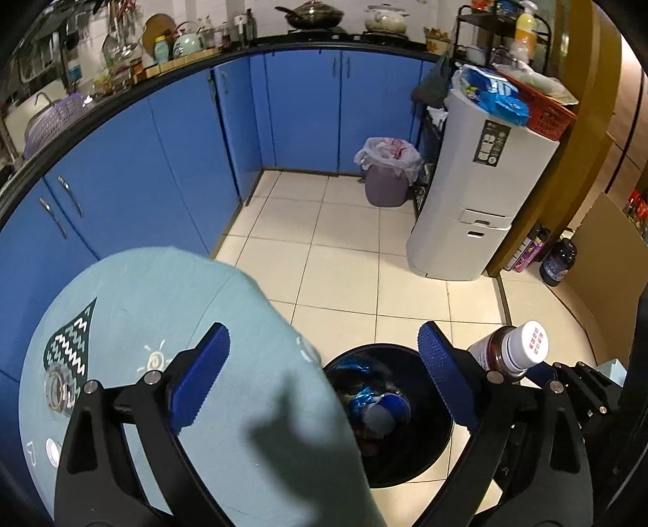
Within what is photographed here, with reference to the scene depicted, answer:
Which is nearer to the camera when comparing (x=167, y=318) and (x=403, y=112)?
(x=167, y=318)

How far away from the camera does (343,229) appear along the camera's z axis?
1163mm

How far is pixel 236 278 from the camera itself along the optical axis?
26.0 cm

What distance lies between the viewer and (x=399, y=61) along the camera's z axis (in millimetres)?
836

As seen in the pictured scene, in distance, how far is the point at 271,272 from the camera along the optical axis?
100.5 centimetres

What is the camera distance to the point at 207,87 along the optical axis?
700mm

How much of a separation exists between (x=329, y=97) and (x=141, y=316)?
1216 mm

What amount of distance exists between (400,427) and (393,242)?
83.1cm

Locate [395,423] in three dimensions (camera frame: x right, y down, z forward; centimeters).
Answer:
(15.4, 35.0, 43.3)

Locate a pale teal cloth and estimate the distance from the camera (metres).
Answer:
(162, 292), 0.247 metres

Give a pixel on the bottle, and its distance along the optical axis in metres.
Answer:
(510,349), 0.116 metres

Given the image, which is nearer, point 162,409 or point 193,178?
point 162,409

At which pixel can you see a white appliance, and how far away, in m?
[478,195], 0.641 m

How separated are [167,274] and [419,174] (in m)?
1.213

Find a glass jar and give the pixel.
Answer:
(61, 389)

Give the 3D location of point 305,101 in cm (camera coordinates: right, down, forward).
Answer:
(-9.1, -80.1, 108.0)

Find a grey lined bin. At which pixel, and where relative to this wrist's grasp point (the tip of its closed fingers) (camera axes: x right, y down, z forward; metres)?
(387, 174), offset (0.300, -0.434, 0.967)

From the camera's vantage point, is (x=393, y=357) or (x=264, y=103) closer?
(x=393, y=357)

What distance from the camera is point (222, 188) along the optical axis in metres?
1.019

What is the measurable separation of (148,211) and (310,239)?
2.299ft

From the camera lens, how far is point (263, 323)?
0.226 meters

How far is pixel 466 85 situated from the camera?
0.485 m
